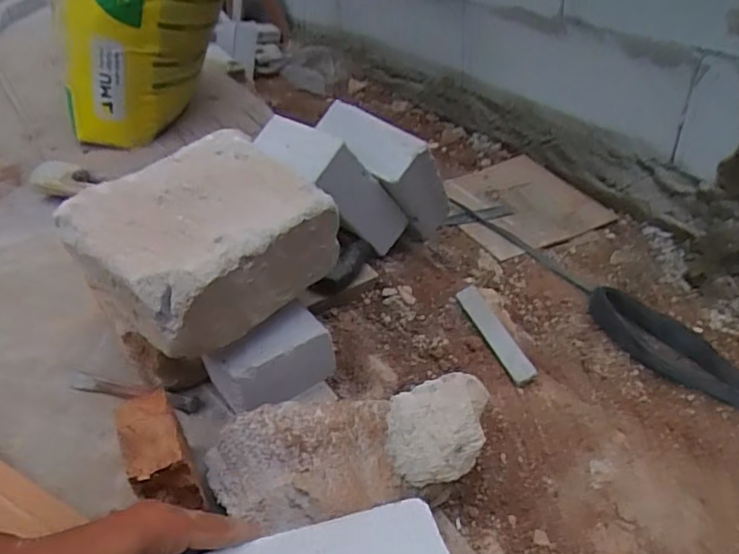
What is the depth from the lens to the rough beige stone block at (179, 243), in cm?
58.1
